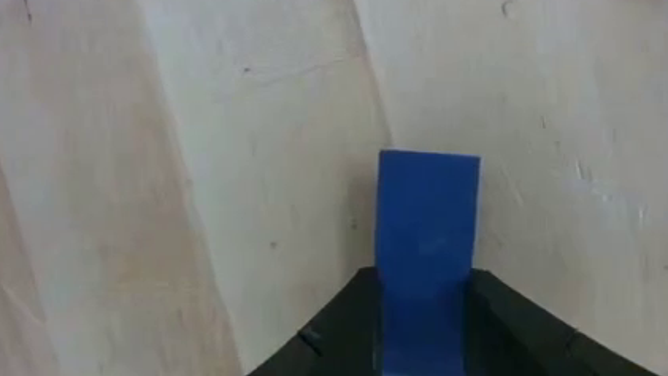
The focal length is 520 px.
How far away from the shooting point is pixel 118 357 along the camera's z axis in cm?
11.6

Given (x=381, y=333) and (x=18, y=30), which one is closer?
(x=381, y=333)

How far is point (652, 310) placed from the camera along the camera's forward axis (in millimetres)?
90

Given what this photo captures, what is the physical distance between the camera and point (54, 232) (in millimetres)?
118

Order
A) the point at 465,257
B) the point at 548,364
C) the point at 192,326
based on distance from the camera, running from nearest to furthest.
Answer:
1. the point at 548,364
2. the point at 465,257
3. the point at 192,326

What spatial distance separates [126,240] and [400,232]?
0.06m

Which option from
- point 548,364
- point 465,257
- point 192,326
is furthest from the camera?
point 192,326

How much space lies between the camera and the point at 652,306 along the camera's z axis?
0.09 metres

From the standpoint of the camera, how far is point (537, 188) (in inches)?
3.72

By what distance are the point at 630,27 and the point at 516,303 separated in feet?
0.18

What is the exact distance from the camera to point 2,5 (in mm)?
119

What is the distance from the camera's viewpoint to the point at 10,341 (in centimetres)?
12.2

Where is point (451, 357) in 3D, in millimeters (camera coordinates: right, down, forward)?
(22, 31, 92)

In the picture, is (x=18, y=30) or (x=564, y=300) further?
(x=18, y=30)

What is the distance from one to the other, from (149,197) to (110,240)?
0.01 meters

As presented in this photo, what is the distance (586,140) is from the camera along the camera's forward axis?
0.09 metres

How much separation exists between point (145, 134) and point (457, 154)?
2.55 inches

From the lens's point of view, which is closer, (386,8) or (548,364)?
(548,364)

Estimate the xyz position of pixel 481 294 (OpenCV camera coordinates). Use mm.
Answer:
(26, 18, 87)

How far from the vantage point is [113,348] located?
11.6cm

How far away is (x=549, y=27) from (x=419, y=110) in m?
0.03

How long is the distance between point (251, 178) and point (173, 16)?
0.04 metres

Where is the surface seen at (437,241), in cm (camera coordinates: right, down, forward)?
(1.9, 1.0, 9.2)
